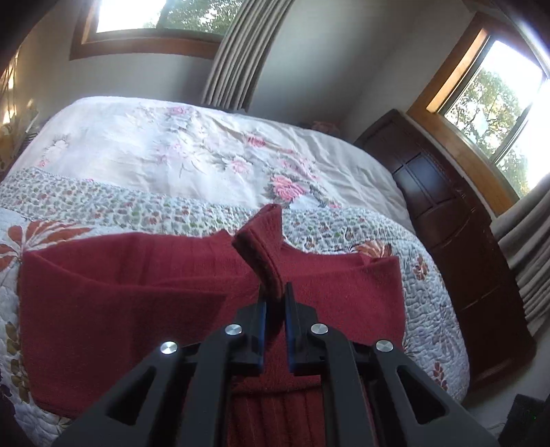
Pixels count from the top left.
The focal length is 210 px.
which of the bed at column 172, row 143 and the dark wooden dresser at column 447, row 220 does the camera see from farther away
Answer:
The dark wooden dresser
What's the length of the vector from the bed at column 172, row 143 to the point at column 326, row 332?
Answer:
Approx. 93.3 centimetres
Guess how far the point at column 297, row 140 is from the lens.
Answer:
Approx. 110.5 centimetres
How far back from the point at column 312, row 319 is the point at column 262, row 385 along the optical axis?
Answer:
Approx. 8.5 centimetres
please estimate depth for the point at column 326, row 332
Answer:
Approx. 7.1 centimetres
